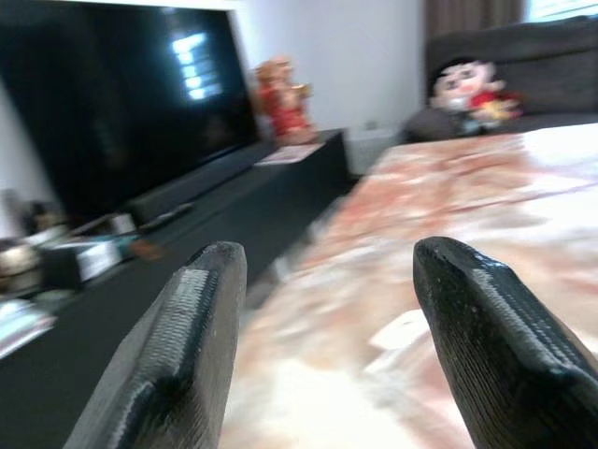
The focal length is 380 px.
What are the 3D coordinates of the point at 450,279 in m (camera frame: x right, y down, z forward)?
(0.031, 0.012, 0.079)

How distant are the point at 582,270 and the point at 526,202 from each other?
0.15m

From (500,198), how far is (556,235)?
0.360 feet

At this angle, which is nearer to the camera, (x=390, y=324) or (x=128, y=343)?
(x=128, y=343)

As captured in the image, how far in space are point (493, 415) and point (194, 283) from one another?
57 millimetres

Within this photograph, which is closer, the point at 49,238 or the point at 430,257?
the point at 430,257

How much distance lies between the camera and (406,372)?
25.2 centimetres

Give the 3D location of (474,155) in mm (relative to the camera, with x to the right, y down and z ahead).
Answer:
(298, -114, 657)

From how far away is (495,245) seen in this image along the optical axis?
1.223ft

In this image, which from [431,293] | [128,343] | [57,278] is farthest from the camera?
[57,278]

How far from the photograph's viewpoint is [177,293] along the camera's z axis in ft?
0.22

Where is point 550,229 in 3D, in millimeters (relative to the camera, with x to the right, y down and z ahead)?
(249, 8, 379)

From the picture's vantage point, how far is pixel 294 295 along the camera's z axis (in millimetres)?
371

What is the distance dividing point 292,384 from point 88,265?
73.2cm

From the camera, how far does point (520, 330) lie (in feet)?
0.20

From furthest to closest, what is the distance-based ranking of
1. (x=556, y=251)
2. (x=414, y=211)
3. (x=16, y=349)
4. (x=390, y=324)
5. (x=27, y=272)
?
(x=27, y=272), (x=16, y=349), (x=414, y=211), (x=556, y=251), (x=390, y=324)

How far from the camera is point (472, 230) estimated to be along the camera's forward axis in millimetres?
410

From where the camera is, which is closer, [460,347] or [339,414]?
[460,347]

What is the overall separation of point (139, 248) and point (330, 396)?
770 mm

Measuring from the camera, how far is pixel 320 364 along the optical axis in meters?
0.28

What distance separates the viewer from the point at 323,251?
0.44 meters

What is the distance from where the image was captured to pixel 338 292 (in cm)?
35.7

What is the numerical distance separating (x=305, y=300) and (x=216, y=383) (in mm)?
294
